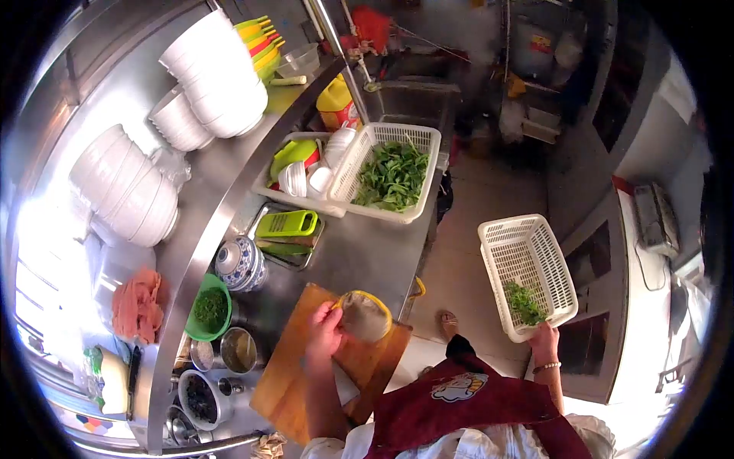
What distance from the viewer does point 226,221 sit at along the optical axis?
1.210 ft

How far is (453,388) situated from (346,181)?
1.973 ft

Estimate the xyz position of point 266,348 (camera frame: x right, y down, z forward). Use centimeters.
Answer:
(-31.6, 41.0, 66.6)

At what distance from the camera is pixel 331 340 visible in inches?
16.29

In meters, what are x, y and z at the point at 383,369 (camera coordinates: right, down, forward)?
(0.055, 0.345, 0.489)

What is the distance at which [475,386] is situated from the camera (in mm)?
257

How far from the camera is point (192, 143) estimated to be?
463 mm

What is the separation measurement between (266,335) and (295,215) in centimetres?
43.1

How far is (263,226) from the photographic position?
2.803 ft

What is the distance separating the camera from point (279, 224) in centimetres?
82.5

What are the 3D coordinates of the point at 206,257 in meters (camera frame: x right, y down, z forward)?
(-0.259, 0.053, 0.331)

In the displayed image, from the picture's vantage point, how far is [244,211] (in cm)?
83.8

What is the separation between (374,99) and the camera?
4.068 ft

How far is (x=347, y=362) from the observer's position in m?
0.558
